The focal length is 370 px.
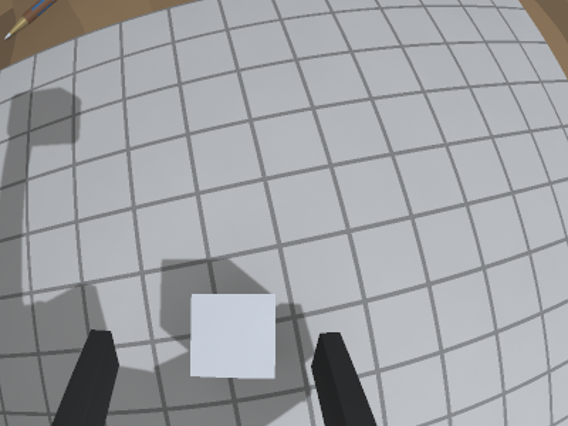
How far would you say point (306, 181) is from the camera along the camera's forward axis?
16.6 centimetres

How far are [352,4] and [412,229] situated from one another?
13.5 centimetres

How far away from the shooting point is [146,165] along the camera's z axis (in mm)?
167

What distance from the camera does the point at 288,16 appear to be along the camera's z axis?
0.19m

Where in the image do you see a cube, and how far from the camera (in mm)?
[233, 335], 120 mm

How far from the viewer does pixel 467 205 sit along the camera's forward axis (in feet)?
0.54

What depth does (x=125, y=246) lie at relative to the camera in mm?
156

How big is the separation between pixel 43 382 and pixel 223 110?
16.1 cm

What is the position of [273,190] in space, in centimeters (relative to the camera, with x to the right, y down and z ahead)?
(-0.5, -1.0, 16.5)

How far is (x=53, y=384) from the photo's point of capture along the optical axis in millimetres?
138

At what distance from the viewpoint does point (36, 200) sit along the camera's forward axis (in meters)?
0.16

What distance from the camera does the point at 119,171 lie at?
0.17m

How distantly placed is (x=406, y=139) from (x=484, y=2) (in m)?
0.14

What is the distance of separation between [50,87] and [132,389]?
6.87 inches

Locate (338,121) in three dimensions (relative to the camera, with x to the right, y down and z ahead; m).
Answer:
(0.027, -0.044, 0.175)
